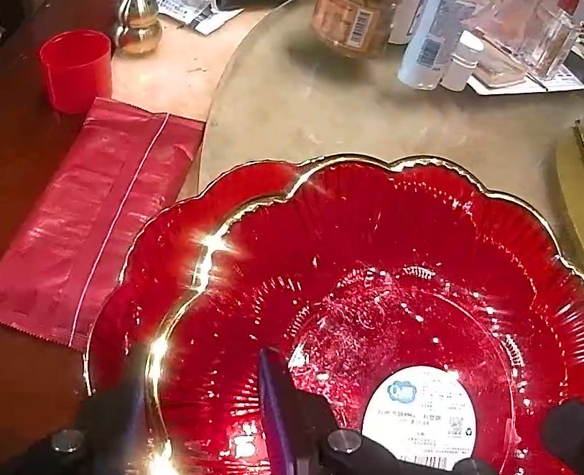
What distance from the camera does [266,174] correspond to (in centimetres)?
18.3

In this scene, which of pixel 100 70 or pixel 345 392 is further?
pixel 100 70

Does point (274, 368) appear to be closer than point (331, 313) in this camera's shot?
Yes

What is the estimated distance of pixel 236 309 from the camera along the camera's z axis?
121 mm

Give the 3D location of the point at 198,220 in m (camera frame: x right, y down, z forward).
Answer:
(-0.035, -0.006, 0.165)

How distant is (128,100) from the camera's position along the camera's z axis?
1.001ft

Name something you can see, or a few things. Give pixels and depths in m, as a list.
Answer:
- red plastic packet [97,216]: 0.228 m
- red cup [75,67]: 0.257 m
- brass ornament [139,9]: 0.310 m
- white sticker [421,418]: 0.135 m

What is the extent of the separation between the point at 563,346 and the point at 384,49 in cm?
31.8

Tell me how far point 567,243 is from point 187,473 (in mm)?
367

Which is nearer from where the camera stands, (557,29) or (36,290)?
(36,290)

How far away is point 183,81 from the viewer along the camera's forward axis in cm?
33.0

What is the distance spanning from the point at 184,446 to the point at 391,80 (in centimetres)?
37.9

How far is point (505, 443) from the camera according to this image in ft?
0.452

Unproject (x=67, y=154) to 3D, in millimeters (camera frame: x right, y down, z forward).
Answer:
(-148, -57, 265)

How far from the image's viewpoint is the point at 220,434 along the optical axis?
0.113 metres

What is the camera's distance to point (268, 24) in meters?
0.402

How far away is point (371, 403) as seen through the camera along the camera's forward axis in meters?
0.134

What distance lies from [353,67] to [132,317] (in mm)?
335
